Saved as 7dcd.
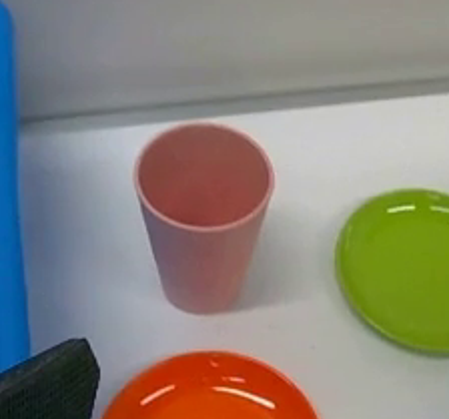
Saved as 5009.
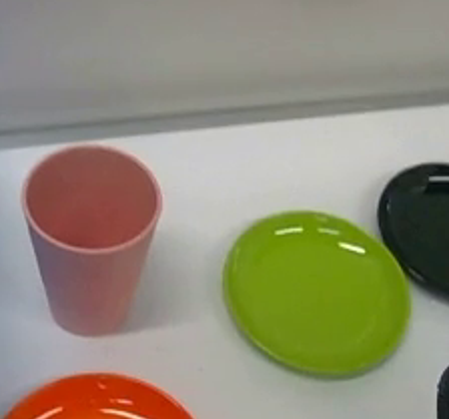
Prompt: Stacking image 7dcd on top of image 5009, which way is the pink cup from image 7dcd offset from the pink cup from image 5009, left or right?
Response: right

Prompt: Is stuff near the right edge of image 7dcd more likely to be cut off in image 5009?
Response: no

